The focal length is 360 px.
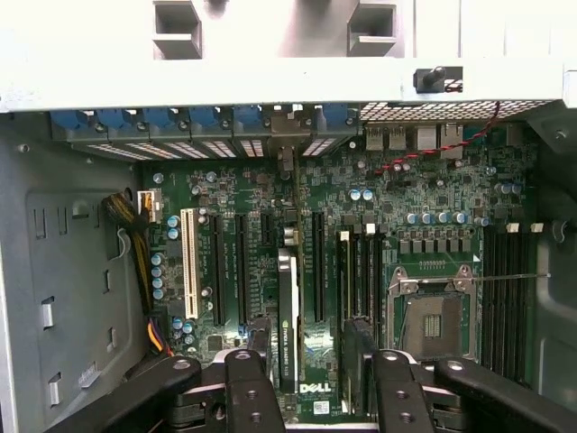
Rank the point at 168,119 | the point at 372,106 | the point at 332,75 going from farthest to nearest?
1. the point at 372,106
2. the point at 168,119
3. the point at 332,75

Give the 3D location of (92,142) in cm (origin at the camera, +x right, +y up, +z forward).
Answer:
(-9.7, 3.9, 17.5)

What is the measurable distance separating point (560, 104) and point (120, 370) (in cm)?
32.7

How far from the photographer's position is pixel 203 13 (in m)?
0.287

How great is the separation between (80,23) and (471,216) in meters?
0.358

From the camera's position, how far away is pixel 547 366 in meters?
0.293

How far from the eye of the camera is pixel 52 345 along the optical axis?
0.169 meters

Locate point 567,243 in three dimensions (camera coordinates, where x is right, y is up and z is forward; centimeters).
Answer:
(21.8, -1.7, 27.4)

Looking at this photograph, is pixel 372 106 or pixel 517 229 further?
pixel 517 229

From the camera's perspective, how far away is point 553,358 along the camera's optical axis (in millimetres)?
288

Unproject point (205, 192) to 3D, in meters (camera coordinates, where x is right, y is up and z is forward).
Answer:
(-0.066, 0.023, 0.283)

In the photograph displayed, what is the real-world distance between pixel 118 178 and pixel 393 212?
8.31 inches

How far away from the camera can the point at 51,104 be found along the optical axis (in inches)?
5.10

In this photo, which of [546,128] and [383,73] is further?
[546,128]

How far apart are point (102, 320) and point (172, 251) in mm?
75

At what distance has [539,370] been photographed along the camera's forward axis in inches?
11.82

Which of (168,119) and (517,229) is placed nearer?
(168,119)

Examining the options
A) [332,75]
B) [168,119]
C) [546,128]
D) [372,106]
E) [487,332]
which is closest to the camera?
[332,75]

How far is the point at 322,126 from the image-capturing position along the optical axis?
0.576ft

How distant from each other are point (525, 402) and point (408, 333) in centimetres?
22.7

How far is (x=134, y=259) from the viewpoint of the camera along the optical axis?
0.270 m

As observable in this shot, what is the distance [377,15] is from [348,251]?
17.9 cm

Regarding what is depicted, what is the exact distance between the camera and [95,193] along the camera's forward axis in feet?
0.705
